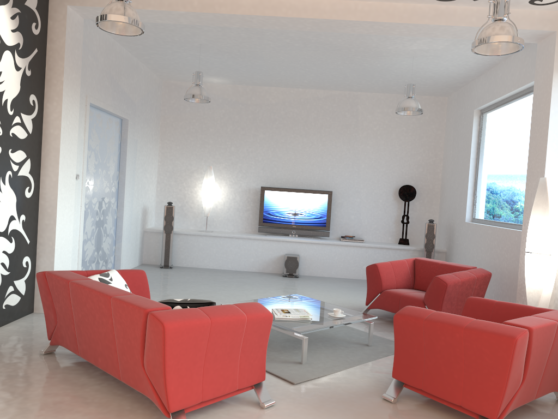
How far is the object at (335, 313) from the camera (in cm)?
475.3
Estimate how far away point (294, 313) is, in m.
4.646
